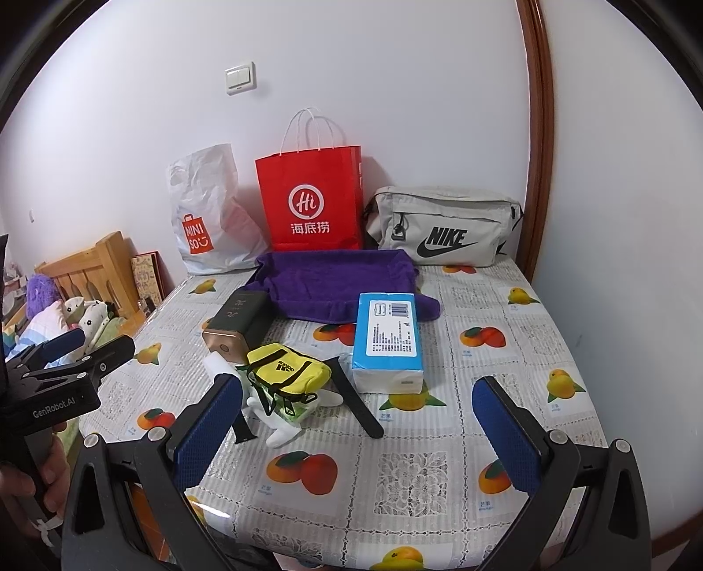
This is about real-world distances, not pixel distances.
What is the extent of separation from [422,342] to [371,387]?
0.424ft

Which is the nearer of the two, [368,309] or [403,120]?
[368,309]

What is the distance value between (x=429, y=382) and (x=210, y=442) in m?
0.333

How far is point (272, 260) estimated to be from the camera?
0.654 meters

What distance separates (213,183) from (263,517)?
625mm

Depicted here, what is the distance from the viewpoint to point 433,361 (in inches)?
15.19

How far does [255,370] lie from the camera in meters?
0.308

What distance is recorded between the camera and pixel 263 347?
346mm

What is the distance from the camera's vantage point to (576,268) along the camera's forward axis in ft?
1.617

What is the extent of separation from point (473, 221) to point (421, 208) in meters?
0.127

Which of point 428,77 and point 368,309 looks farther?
point 428,77

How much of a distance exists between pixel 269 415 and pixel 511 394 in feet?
1.069

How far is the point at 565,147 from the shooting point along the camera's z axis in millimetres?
458

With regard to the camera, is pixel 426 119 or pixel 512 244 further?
pixel 512 244

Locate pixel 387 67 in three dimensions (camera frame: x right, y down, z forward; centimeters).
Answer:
(8.6, -55.2, 51.8)

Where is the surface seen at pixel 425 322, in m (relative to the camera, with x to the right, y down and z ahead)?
(0.130, 0.064, 0.463)

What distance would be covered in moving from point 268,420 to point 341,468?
11.3 centimetres

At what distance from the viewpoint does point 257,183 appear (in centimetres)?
70.4

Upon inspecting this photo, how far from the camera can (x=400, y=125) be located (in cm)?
60.0

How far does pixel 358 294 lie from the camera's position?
540 millimetres

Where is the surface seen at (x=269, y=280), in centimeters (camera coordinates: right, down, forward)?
(-18.2, -1.1, 59.0)

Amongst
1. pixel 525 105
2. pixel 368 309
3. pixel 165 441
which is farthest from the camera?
pixel 525 105

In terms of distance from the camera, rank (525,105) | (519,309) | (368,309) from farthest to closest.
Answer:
(525,105)
(519,309)
(368,309)
